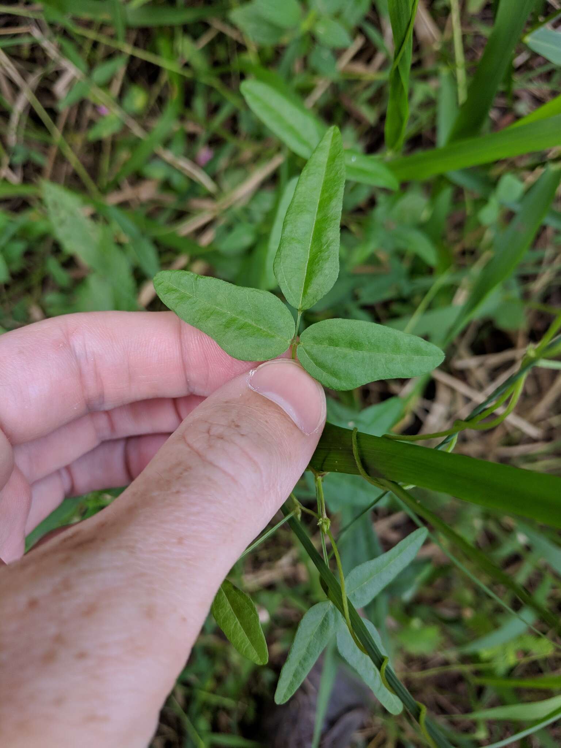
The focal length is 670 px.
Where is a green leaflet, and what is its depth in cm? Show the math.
Location: (313, 227)
Opposite edges: (298, 308), (332, 127)
Apparent size = sqrt((332 - 298)**2 + (308 - 127)**2) = 184 px
Physical size ~ 4.2 cm
Distance = focal length * physical size / apparent size = 670 * 4.2 / 184 = 15.3 cm
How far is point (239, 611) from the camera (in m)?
0.15
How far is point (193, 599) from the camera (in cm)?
14.3
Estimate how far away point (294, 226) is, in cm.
15.3
